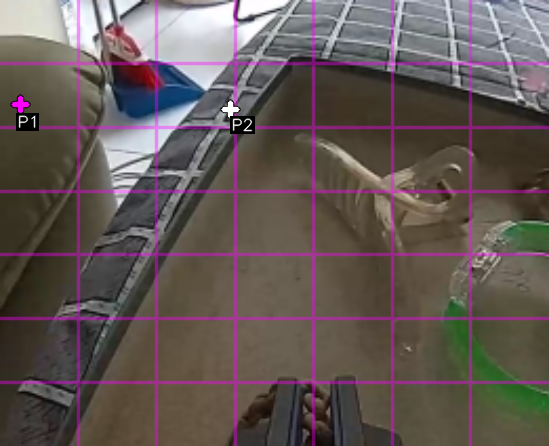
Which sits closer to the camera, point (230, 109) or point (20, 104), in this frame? point (230, 109)
